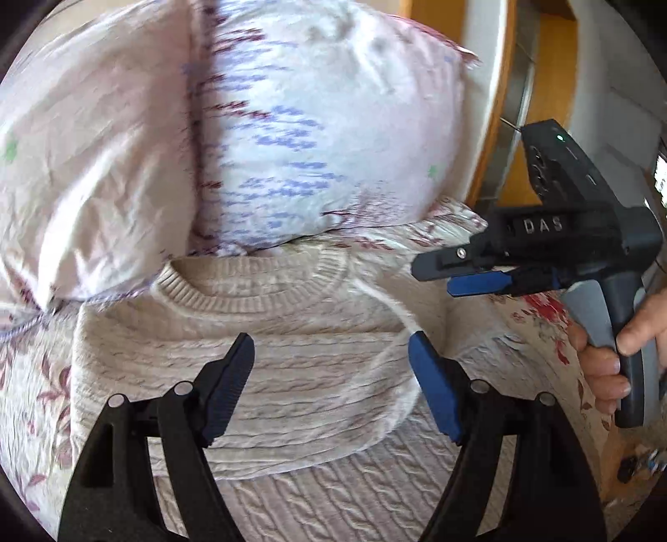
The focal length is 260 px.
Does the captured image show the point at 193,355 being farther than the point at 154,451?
Yes

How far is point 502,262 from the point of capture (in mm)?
111

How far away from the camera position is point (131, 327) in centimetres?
18.5

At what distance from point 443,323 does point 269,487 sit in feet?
0.700

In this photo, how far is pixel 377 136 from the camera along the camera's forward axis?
10.49 inches

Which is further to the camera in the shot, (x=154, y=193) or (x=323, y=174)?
(x=323, y=174)

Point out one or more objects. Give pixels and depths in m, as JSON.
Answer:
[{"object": "pillows", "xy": [292, 125], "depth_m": 0.233}]

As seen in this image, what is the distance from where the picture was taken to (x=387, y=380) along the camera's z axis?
188 mm

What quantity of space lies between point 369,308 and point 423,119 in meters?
0.251

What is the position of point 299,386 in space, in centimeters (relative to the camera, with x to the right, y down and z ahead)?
(-2.5, 8.9, 18.3)

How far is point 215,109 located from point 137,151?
0.095 meters

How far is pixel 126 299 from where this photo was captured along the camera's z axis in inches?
8.15

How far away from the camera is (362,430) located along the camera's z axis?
0.520 ft

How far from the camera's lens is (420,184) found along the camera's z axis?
1.111 feet

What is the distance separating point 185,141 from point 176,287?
0.150 m

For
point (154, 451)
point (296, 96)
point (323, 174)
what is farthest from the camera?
point (323, 174)

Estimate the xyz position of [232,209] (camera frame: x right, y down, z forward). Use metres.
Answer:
(-0.112, -0.069, 0.265)

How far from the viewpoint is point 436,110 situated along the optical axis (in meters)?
0.279
